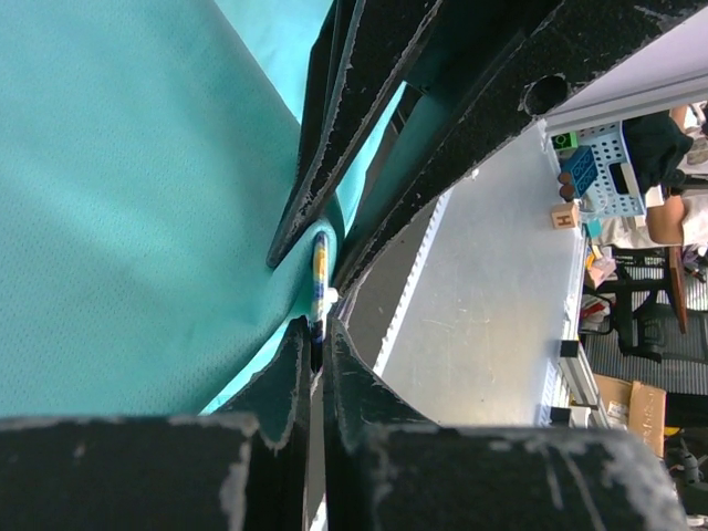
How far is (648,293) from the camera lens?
3.56 m

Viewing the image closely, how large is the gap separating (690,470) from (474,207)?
673mm

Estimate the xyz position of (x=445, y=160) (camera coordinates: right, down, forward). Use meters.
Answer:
(0.022, -0.025, 0.117)

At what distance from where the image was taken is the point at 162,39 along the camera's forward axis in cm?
19.1

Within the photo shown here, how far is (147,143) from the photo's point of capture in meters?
0.18

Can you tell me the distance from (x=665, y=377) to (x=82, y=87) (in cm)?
422.0

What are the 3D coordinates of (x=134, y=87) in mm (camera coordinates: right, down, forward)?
(-85, -69, 180)

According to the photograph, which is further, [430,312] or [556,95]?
[430,312]

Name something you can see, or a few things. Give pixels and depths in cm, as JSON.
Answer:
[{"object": "thin brooch", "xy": [321, 277], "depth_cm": 13.3}]

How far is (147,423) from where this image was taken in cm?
3.3

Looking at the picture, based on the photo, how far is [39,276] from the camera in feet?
0.49

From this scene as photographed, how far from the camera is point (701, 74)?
655 mm

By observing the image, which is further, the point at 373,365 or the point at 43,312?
the point at 373,365

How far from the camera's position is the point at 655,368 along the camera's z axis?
142.30 inches

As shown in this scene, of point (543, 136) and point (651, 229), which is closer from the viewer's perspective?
point (543, 136)

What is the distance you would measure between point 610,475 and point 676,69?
0.80 meters

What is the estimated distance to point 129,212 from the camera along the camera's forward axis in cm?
17.2

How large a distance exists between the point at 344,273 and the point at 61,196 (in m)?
0.10
